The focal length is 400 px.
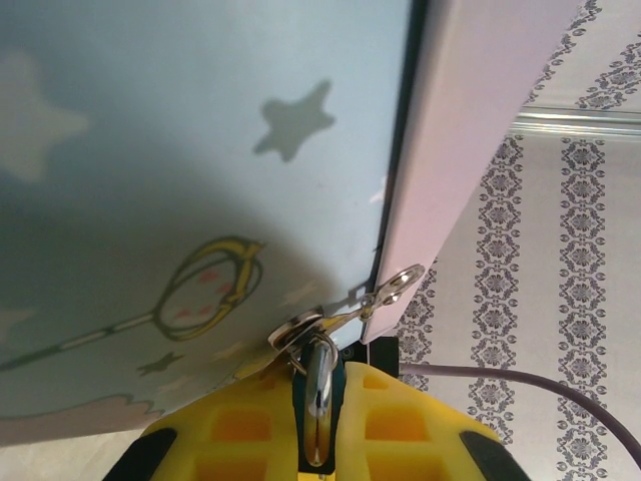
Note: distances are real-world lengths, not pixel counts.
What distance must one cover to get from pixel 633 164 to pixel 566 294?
0.257 meters

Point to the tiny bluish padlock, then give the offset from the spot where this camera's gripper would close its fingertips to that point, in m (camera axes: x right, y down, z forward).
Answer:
(318, 396), offset (0.000, -0.009, -0.029)

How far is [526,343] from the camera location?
637 mm

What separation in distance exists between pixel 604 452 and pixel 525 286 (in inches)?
10.56

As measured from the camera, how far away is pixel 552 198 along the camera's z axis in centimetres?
67.7

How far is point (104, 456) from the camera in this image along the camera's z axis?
19.8cm

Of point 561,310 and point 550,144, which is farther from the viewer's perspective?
point 550,144

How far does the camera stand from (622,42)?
1.708 ft

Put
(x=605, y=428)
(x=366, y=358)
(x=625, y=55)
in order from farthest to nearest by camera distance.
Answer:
1. (x=605, y=428)
2. (x=625, y=55)
3. (x=366, y=358)

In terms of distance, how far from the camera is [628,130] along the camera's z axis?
66.9 centimetres

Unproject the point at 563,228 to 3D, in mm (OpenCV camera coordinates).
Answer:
(425, -25, 665)

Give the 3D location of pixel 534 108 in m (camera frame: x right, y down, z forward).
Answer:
(0.385, -0.236, 0.681)

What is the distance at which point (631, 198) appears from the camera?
2.161 feet

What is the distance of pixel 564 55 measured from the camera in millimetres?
556

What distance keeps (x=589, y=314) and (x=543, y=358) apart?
4.12 inches

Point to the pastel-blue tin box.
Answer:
(151, 150)

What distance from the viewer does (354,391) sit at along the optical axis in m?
0.077

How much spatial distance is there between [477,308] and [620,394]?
0.244m

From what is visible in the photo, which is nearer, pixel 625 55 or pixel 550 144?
pixel 625 55
